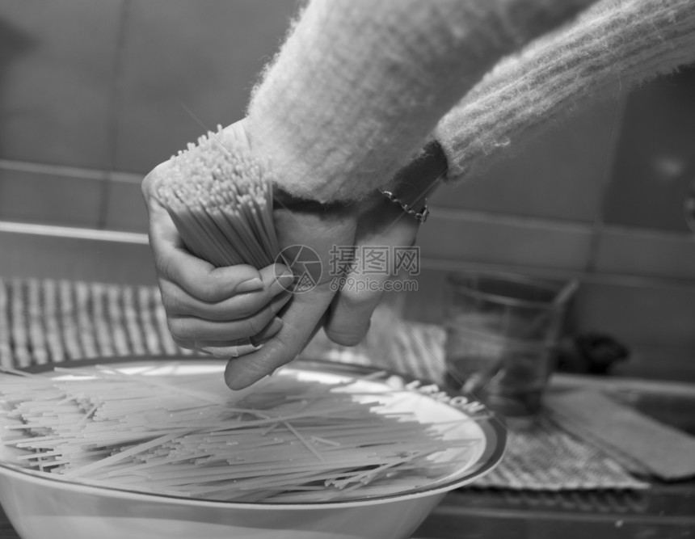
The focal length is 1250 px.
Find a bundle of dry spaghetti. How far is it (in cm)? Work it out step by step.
Position in the image: (221, 201)
Opposite edges: (194, 145), (259, 267)
Span in the image = √((259 - 194)² + (267 - 145)²) = 138 px
Real span ≈ 6.5 cm
Depth = focal length · real span / span in the image = 1250 · 6.5 / 138 = 58.9 cm
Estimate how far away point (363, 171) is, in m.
0.59
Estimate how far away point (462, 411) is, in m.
0.74
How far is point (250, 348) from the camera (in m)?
0.64
